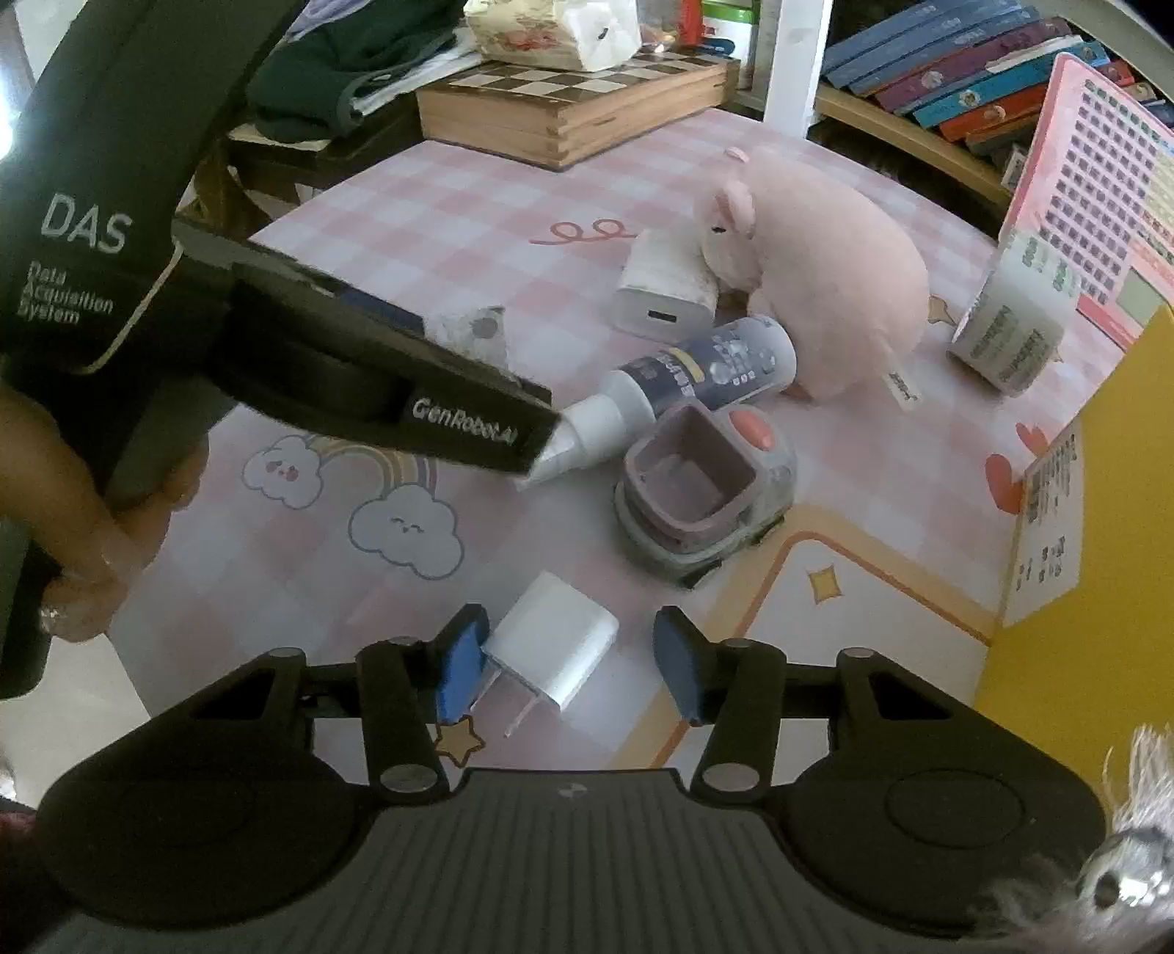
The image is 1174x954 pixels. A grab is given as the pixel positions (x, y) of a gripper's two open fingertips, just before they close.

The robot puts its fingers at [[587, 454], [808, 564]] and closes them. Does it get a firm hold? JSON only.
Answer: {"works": true}

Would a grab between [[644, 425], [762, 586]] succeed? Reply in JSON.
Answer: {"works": true}

